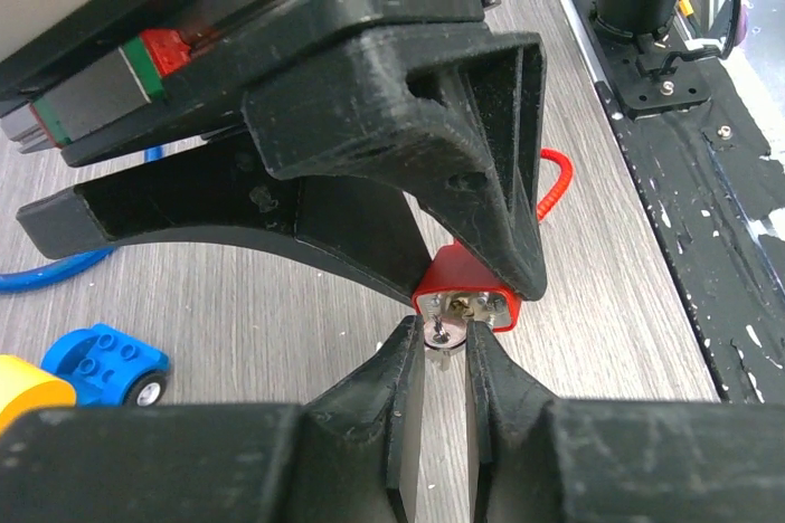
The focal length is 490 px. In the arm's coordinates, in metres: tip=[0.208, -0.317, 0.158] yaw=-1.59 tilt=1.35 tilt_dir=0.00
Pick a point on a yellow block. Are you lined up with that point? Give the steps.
Yellow block: at (17, 388)
Spot straight below the gripper: (440, 329)
Offset right in the picture ≈ -0.198 m
Offset up in the picture ≈ -0.001 m
Picture right, in the arm's axes = (cos(yaw), sin(yaw)) = (cos(-1.59), sin(-1.59)) = (-0.019, -1.000)
Picture up, in the arm's axes = (-sin(yaw), cos(yaw)) = (1.000, -0.019)
Move = offset right * picture right + offset up * picture up = -0.198 * (-0.019, -1.000) + (-0.001) * (1.000, -0.019) = (0.003, 0.198) m
Target = tip + move = (0.208, -0.317) + (0.003, 0.198) = (0.211, -0.119) m
Distance to move = sqrt(0.003^2 + 0.198^2) = 0.198 m
Lined up (within 0.02 m)? 0.198 >= 0.02, so no
